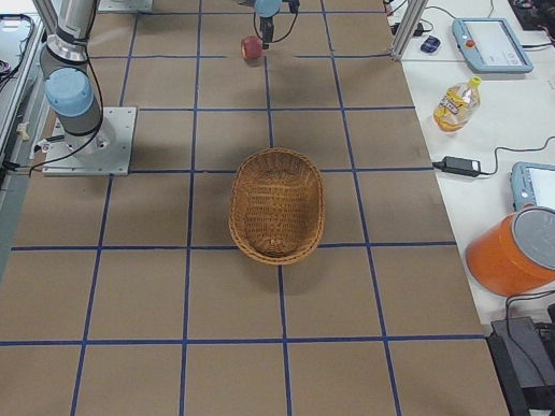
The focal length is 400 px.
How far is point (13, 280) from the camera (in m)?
1.021
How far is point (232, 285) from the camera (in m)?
1.011
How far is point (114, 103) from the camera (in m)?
1.309
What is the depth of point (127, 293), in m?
1.002
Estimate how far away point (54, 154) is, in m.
1.195
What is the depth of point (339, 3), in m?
1.566
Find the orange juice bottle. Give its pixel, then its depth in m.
(458, 102), 1.244 m
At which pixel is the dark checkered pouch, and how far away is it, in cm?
(430, 44), 151.9 cm
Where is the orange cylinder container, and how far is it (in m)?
(521, 250), 0.921 m
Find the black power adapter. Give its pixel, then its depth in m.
(470, 168), 1.254 m
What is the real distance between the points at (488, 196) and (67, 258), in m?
1.249
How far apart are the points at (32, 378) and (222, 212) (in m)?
0.601
